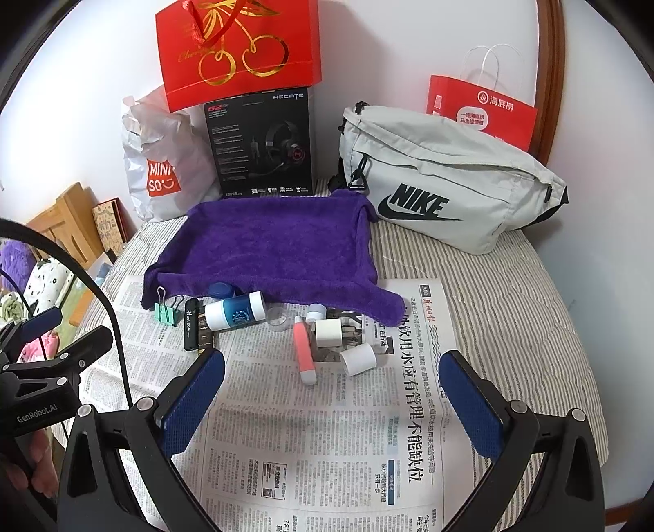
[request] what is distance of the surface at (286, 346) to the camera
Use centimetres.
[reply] 28.5 cm.
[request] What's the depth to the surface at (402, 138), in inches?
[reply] 14.1 in.
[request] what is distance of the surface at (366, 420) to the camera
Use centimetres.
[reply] 21.5 cm.
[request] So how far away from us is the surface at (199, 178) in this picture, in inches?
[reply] 17.8 in.
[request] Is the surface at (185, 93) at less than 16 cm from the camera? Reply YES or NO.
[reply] NO.
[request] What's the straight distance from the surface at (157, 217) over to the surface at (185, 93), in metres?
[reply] 0.290 m.
